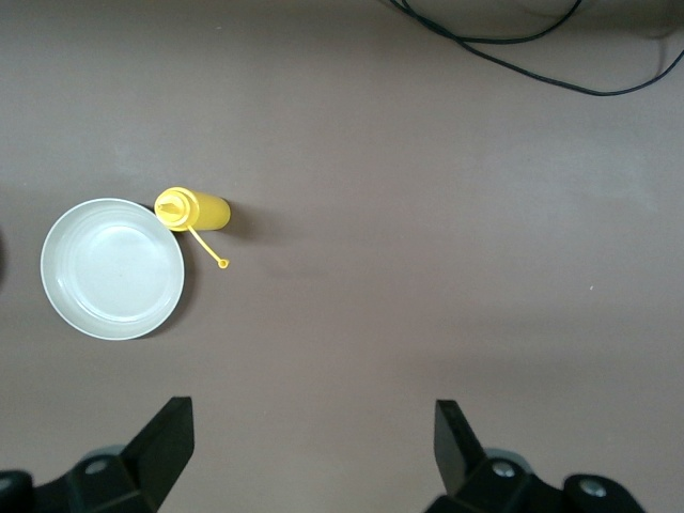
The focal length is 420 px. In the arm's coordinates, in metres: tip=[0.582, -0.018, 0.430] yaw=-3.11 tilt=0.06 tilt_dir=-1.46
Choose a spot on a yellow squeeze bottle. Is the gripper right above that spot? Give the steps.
Yellow squeeze bottle: pixel (184, 208)
Spot straight below the gripper: (336, 283)
Error right in the picture ≈ -0.156 m
Error up in the picture ≈ 0.099 m
Picture right, in the arm's axes = (cos(yaw), sin(yaw)) = (cos(-3.11), sin(-3.11)) = (-1.000, -0.032)
Picture up, in the arm's axes = (-sin(yaw), cos(yaw)) = (0.032, -1.000)
Move = error right × picture right + error up × picture up = -0.156 × (-1.000, -0.032) + 0.099 × (0.032, -1.000) = (0.159, -0.094) m
Goal = tip + move = (0.582, -0.018) + (0.159, -0.094) = (0.741, -0.112) m
Distance to move = √(0.159² + (-0.094)²) = 0.185 m
Lined up (within 0.02 m)? 0.185 ≥ 0.02, so no
